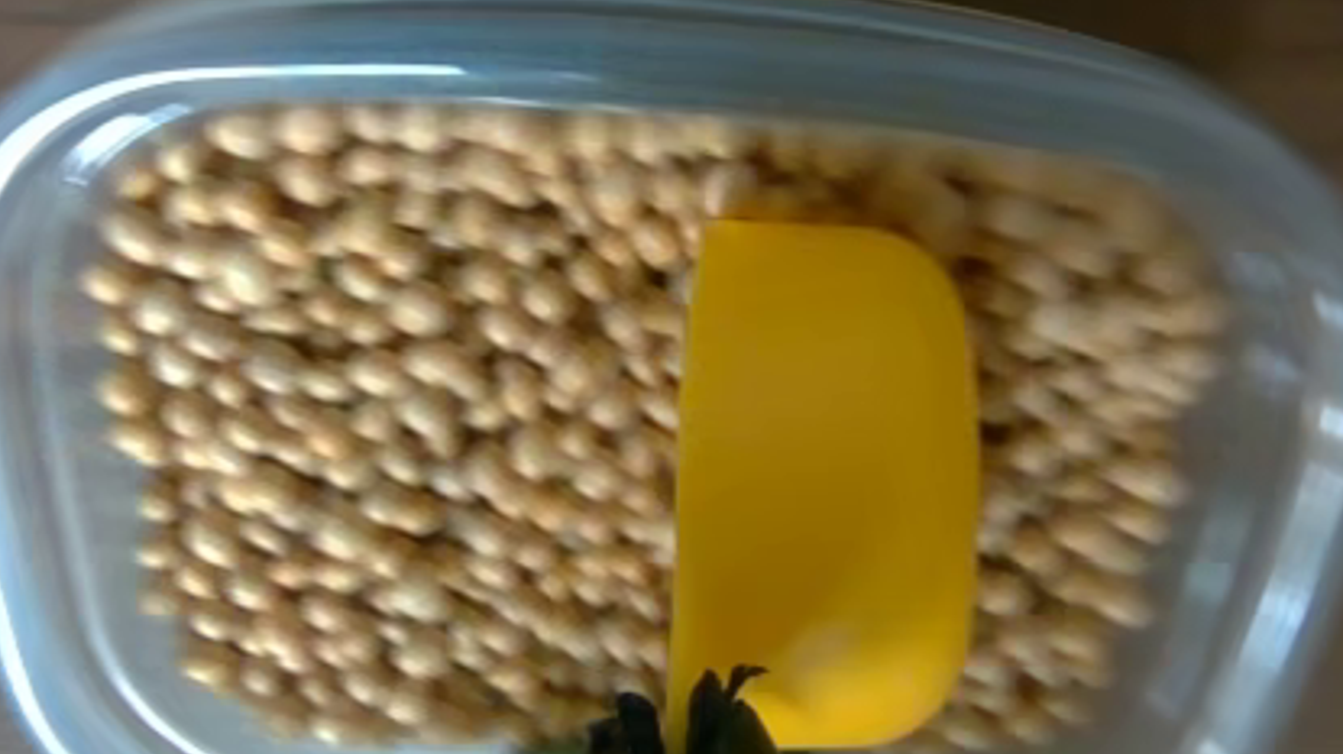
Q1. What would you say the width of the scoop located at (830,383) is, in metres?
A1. About 0.034 m.

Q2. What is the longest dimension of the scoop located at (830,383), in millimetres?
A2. About 59 mm.

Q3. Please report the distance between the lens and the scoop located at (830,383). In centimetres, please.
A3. About 11.6 cm.

